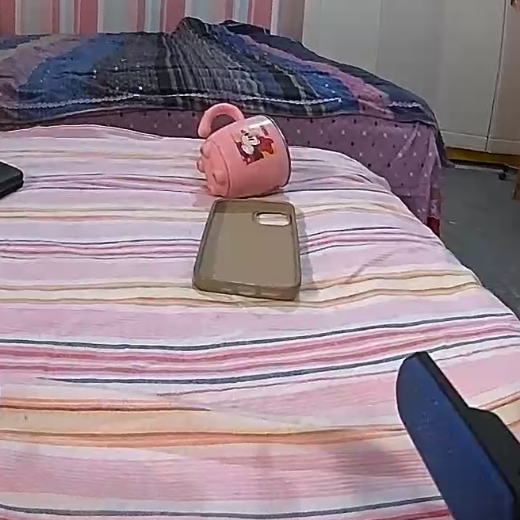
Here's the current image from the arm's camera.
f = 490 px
Q: Which of the brown phone case and the pink mug is at the front, depth-wise? Reply in plain English.
A: The closer one is the brown phone case.
Q: Planning a pinch grasp on the pink mug: how wide is it in cm? Round it. Reply in plain English.
A: About 8 centimetres.
